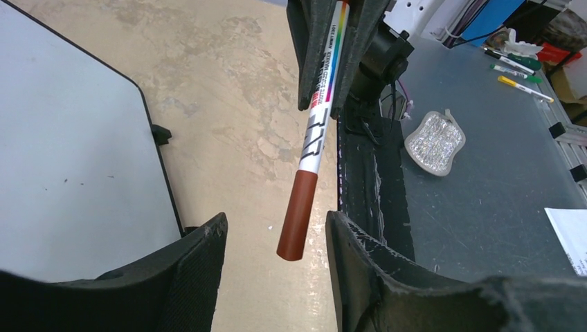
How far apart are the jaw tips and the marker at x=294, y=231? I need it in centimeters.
1.5
